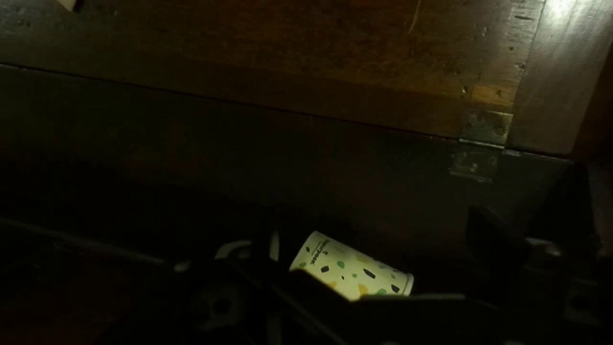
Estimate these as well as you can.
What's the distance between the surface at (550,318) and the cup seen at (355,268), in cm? 26.7 cm.
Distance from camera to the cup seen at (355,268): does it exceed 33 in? No.
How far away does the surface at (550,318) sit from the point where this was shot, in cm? 7.9 cm.
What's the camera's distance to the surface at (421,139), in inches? 13.9 in.
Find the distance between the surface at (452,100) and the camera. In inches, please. 13.2 in.
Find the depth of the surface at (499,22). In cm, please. 31.0 cm.
